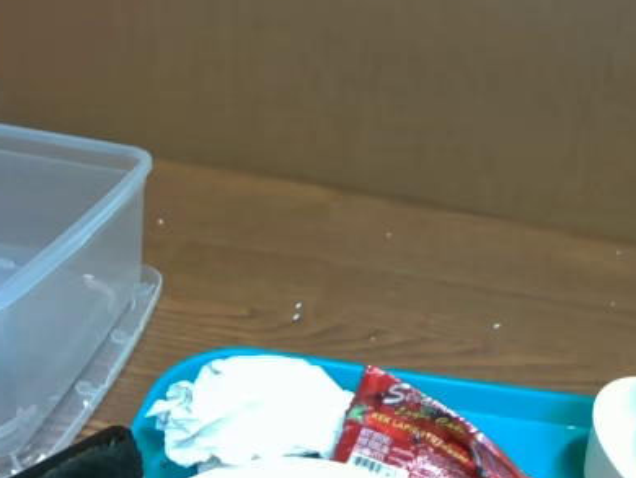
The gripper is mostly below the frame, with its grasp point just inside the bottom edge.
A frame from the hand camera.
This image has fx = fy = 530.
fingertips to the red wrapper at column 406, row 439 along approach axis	5.6 in
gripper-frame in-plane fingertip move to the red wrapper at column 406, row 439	right by 0.2 in, down by 5.2 in
